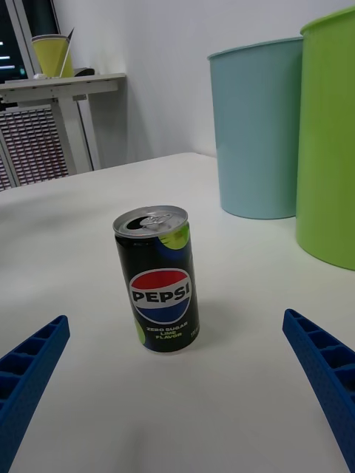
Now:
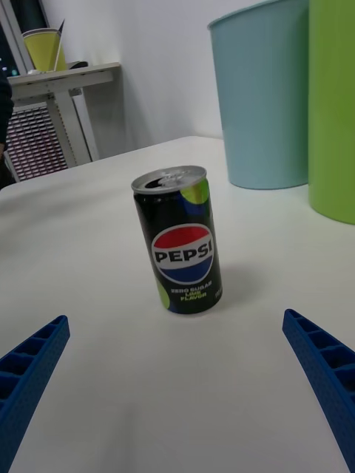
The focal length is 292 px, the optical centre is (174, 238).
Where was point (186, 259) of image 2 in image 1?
[163, 300]
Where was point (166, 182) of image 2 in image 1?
[148, 224]
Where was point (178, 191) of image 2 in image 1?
[157, 238]
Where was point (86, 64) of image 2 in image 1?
[92, 72]
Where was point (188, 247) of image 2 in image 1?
[164, 290]
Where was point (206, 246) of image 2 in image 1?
[183, 289]
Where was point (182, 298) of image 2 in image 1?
[157, 337]
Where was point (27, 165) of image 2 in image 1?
[27, 164]
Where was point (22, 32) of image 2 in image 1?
[32, 34]
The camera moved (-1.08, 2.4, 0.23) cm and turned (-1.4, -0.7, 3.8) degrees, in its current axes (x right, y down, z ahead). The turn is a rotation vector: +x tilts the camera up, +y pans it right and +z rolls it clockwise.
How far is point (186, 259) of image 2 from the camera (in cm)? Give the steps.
Same point in image 1: (163, 300)
Lens distortion: small
Corrected for the turn = (163, 300) rotated by (1.4, 0.7, -3.8) degrees = (170, 293)
Parallax in y = 293 - 259 = 34 px
Pixels from centre = 293 - 238 = 55 px
Depth = (focal length × move down - pixels from centre × move ahead) / parallax = (292 × 2.4 - 55 × 0.23) / 34 = (700.8 - 12.65) / 34 = 688.15 / 34 = 20.2 cm
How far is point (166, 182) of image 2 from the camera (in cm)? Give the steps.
Same point in image 1: (148, 224)
Lens distortion: small
Corrected for the turn = (148, 224) rotated by (1.4, 0.7, -3.8) degrees = (150, 218)
Parallax in y = 218 - 182 = 36 px
Pixels from centre = 218 - 238 = -20 px
Depth = (focal length × move down - pixels from centre × move ahead) / parallax = (292 × 2.4 - (-20) × 0.23) / 36 = (700.8 - (-4.6)) / 36 = 705.4 / 36 = 19.6 cm
